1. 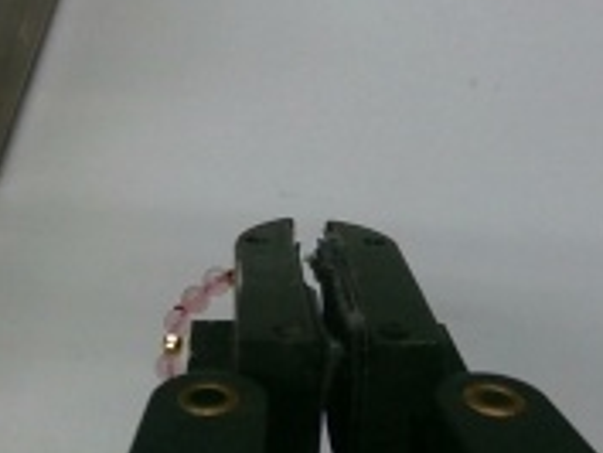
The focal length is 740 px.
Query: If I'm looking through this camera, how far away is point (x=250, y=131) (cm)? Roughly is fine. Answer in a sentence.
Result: The estimated depth of point (x=250, y=131) from the camera is 19 centimetres.
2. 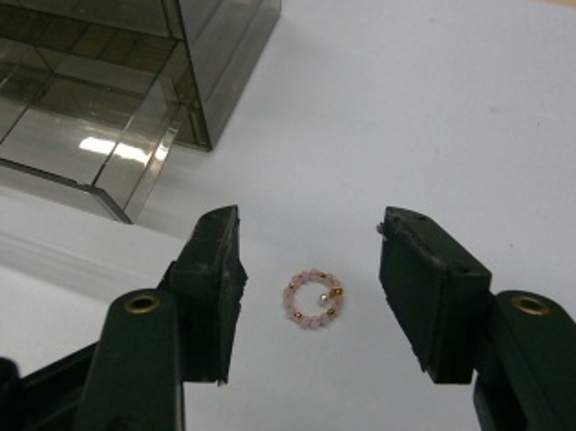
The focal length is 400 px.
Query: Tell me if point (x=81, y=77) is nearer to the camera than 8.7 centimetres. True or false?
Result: False.
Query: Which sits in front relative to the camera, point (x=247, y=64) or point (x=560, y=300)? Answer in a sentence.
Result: Comparing point (x=247, y=64) and point (x=560, y=300), the smaller distance from the camera belongs to point (x=560, y=300).
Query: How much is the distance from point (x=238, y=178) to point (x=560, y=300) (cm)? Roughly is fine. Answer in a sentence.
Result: The estimated distance from point (x=560, y=300) to point (x=238, y=178) is 17 centimetres.
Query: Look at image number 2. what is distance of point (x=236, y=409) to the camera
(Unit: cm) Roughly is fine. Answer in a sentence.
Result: Point (x=236, y=409) sits 16 centimetres from the camera.
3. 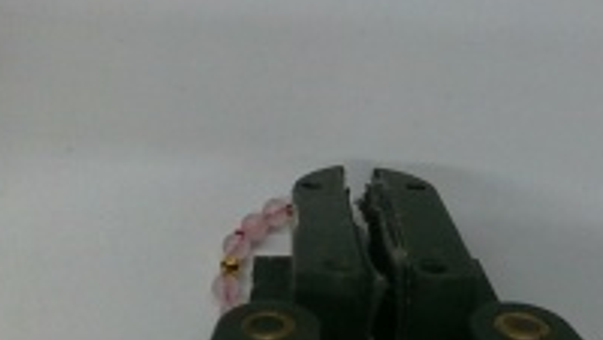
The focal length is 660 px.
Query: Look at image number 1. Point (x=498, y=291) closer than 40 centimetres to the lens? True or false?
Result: True.
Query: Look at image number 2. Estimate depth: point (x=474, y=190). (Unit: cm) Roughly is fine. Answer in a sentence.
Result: Measured from the camera, point (x=474, y=190) is 22 centimetres away.
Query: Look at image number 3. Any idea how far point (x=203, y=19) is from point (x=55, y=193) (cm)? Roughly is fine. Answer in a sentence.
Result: From point (x=203, y=19) to point (x=55, y=193) it is 4 centimetres.
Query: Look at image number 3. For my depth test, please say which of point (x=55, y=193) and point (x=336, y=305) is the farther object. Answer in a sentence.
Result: Between point (x=55, y=193) and point (x=336, y=305), the object deeper in the scene is point (x=55, y=193).
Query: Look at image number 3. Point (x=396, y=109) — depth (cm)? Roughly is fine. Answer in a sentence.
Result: The scene depth at point (x=396, y=109) is 12 centimetres.
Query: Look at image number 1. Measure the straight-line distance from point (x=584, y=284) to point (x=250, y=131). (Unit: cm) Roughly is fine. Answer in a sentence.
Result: Taking depth into account, point (x=584, y=284) and point (x=250, y=131) are 9 centimetres apart.
